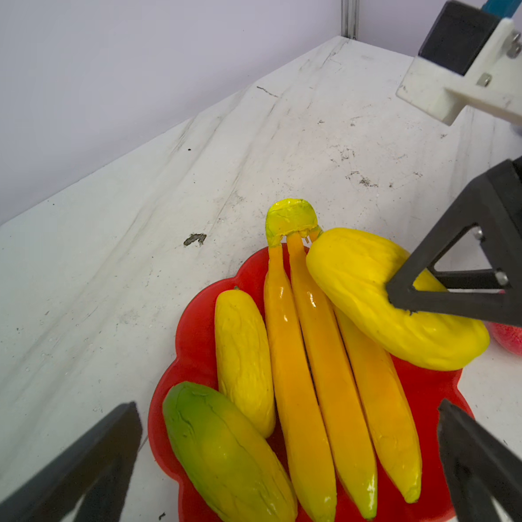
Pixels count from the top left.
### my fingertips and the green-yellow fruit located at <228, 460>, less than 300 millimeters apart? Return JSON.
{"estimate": true}

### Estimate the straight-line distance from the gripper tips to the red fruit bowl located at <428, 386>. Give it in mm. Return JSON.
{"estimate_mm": 190}

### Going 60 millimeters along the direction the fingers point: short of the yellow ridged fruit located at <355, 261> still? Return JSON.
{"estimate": true}

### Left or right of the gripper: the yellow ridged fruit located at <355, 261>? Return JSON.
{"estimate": "right"}

